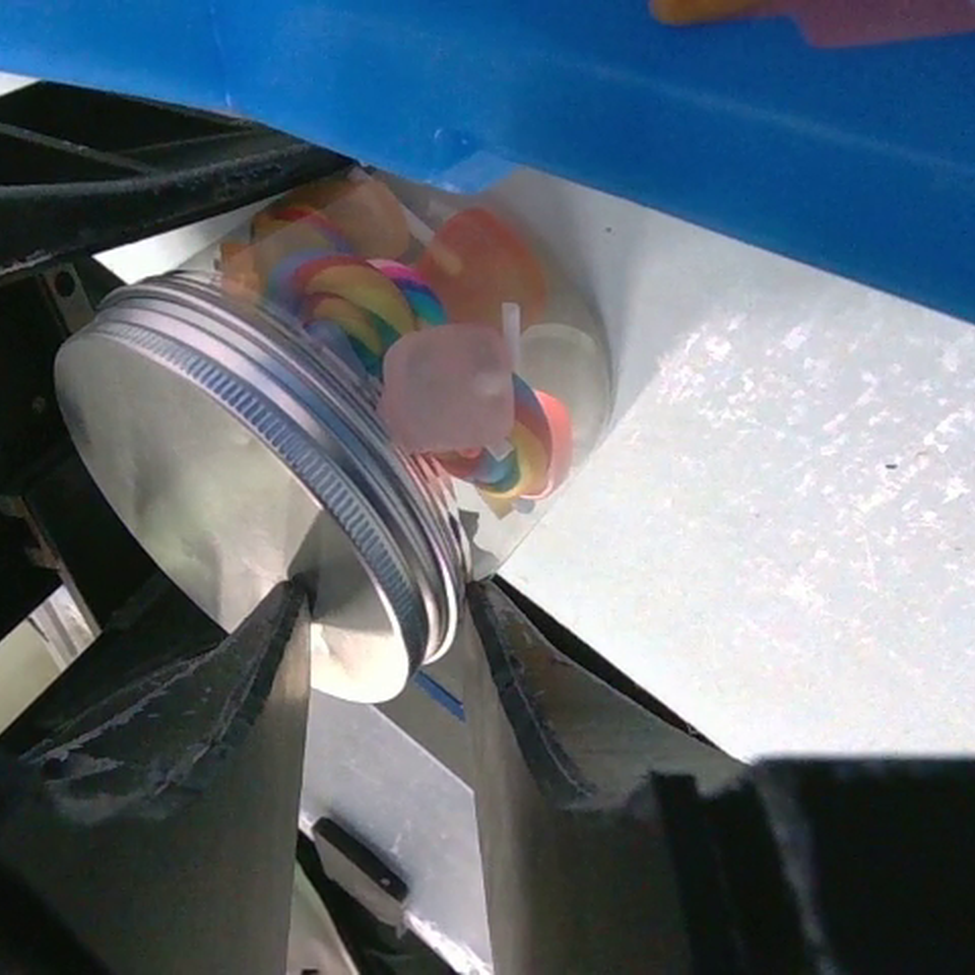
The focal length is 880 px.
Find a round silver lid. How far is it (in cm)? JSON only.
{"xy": [265, 492], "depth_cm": 12.6}
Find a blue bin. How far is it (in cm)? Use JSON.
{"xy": [462, 82], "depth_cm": 6.9}
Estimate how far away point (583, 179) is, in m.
0.070
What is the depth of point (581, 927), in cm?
6.1
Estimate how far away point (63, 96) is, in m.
0.182
